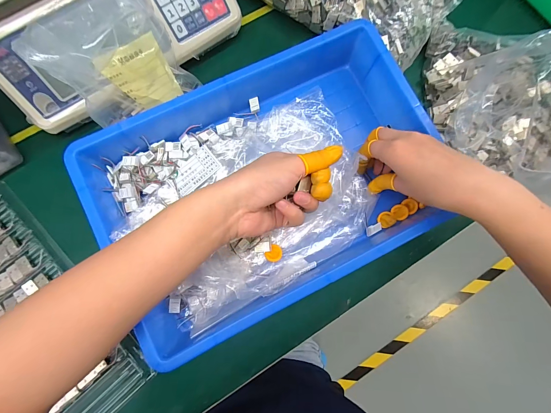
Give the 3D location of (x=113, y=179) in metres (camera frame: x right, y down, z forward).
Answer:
(-0.191, -0.032, 0.315)

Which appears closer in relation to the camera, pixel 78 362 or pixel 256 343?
pixel 78 362

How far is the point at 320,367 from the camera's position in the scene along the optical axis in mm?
494

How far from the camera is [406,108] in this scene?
300 mm

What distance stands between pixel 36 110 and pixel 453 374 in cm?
129.1

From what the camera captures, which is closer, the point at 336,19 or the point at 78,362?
the point at 78,362

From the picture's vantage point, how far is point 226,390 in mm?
302

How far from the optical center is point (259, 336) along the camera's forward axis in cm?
31.6

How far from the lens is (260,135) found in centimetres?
32.2

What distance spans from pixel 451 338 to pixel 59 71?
1257 mm

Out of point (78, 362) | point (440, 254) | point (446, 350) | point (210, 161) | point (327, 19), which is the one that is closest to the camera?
point (78, 362)

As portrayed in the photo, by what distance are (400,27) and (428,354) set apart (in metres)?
1.094

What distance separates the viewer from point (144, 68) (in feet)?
0.939

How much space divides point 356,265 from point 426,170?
0.110 metres

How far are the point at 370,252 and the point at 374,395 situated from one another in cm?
99.5

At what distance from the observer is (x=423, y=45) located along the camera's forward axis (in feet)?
1.187

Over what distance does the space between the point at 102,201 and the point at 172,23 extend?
21.9cm

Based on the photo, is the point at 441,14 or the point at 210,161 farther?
the point at 441,14

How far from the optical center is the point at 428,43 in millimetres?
362

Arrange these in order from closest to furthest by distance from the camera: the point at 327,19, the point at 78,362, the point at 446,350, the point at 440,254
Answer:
the point at 78,362 < the point at 327,19 < the point at 446,350 < the point at 440,254

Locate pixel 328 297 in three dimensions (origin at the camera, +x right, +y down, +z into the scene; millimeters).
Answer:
(63, 109, 322)

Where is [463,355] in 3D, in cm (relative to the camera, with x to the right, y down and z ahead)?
(65.5, 51.9, 93.5)

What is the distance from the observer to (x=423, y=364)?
983 millimetres
